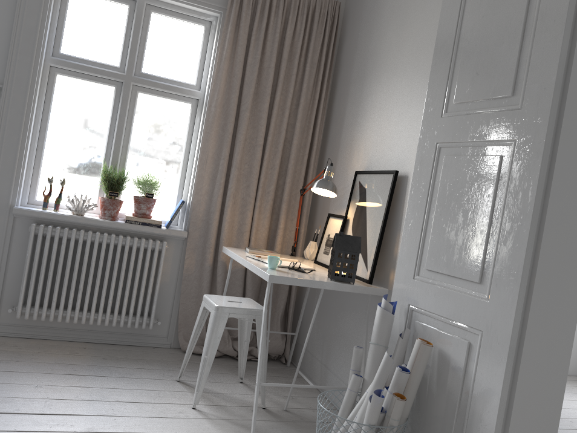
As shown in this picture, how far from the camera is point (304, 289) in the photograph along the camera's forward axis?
12.8 feet

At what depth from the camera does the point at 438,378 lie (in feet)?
7.02

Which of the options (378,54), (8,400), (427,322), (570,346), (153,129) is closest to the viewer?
(570,346)

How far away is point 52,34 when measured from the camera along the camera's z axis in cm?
346

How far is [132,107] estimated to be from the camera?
3.67 meters

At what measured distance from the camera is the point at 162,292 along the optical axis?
3.73 m

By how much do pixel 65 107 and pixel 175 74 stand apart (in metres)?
0.77

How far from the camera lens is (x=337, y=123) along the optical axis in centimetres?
379

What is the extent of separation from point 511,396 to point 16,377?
2.39 meters

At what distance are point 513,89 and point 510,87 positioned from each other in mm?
12

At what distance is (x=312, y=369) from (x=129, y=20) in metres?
2.64

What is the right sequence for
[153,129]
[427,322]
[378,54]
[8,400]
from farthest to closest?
1. [153,129]
2. [378,54]
3. [8,400]
4. [427,322]

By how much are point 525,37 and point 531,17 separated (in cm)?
8

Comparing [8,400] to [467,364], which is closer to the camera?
[467,364]

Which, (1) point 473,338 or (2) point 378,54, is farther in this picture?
(2) point 378,54

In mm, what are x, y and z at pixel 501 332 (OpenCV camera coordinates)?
(759, 415, 1909)

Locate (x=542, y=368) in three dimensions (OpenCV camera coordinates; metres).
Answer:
(0.91, 0.54, 1.92)

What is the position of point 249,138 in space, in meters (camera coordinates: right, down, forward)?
(-0.27, -0.55, 3.75)

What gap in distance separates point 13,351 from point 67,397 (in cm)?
74

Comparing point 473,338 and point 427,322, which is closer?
point 473,338

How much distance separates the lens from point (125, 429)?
7.94 ft

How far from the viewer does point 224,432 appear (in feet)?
8.40

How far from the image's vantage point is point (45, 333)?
3.49 m
